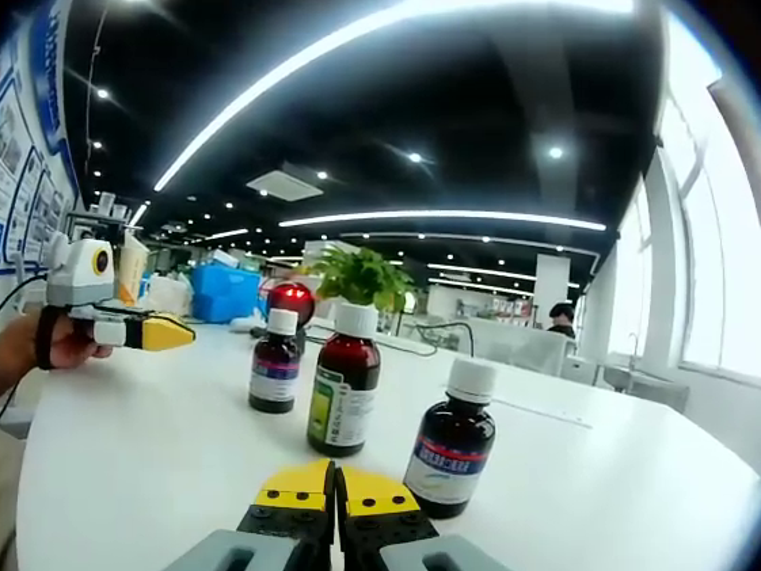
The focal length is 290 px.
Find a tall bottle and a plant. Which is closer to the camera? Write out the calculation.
Tall bottle: pixel (276, 351), depth ≈ 26.4 cm
Plant: pixel (361, 277), depth ≈ 92.5 cm
Compare the depths: 26.4 < 92.5
Answer: tall bottle
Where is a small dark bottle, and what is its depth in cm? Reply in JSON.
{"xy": [457, 429], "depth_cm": 14.2}
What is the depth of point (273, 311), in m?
0.27
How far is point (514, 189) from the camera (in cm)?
291.3
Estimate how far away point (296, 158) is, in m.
3.43
